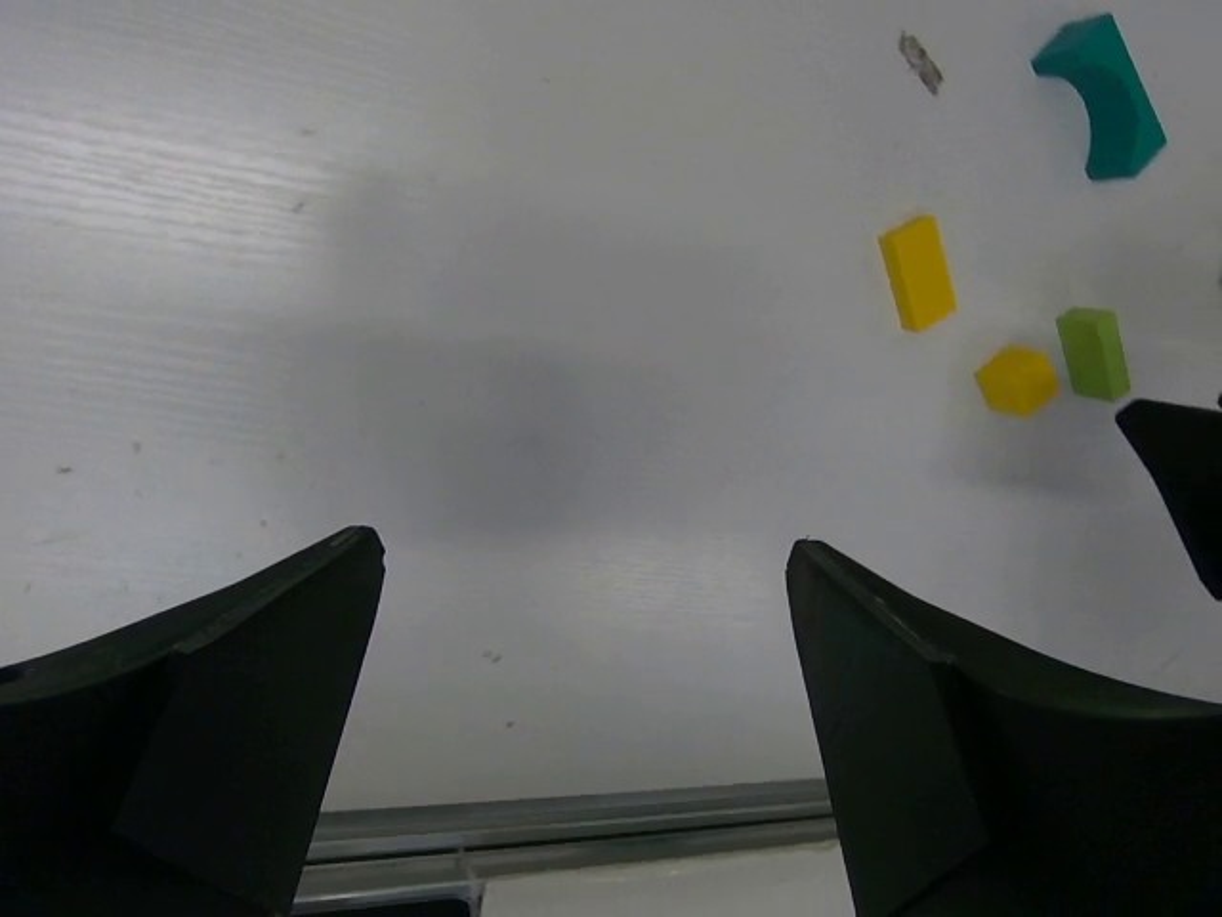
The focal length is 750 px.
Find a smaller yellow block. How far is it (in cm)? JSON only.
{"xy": [1016, 381], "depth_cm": 37.9}
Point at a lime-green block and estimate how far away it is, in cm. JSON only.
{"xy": [1093, 344], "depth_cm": 39.4}
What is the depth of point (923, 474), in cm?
40.7
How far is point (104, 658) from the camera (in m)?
0.083
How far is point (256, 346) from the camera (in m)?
0.285
